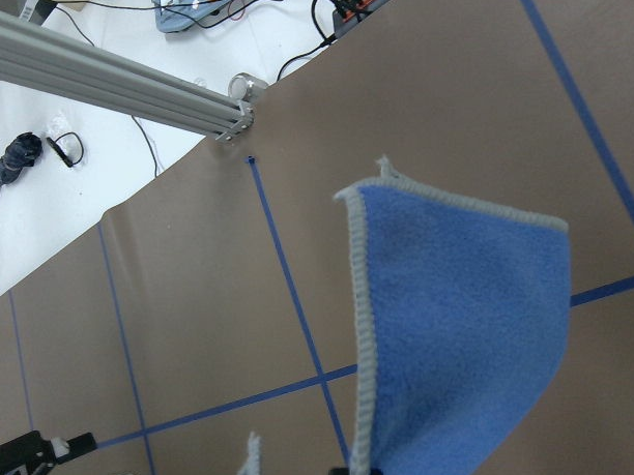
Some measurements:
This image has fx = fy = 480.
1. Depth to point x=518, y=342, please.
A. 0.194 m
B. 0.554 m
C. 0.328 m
A
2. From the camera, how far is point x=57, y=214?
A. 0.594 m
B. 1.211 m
B
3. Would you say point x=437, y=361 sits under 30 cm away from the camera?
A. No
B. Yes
B
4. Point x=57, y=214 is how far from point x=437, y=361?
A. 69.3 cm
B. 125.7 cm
B
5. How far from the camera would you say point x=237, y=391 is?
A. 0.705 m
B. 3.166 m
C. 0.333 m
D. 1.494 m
A
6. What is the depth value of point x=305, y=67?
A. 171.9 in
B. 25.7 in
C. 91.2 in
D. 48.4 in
B
